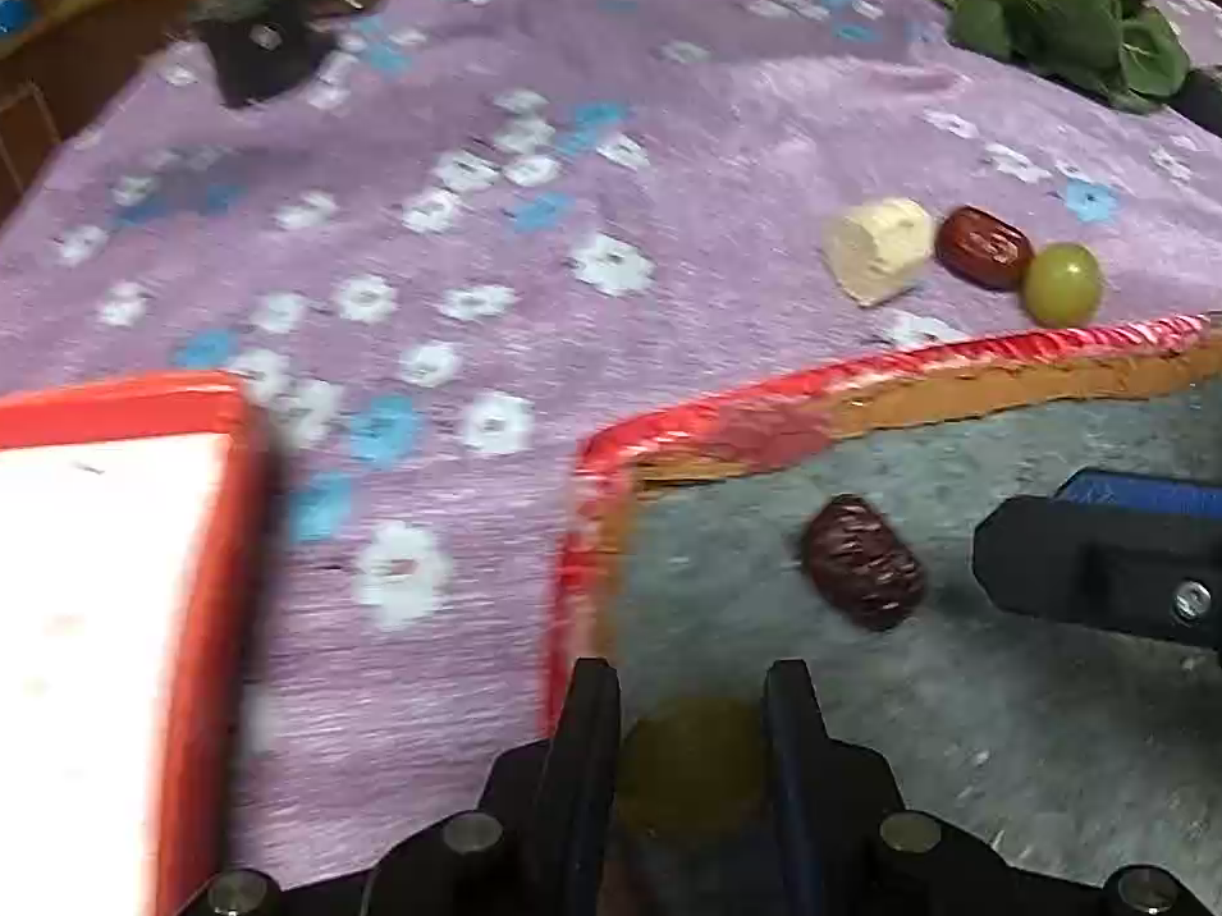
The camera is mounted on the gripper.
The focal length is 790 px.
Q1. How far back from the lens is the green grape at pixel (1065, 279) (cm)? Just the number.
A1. 19.8

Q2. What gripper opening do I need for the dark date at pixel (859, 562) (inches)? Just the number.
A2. 0.7

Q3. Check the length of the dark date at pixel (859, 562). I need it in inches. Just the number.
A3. 1.0

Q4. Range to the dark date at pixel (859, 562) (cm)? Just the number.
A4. 14.4

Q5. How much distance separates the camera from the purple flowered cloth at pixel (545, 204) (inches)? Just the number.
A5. 9.8

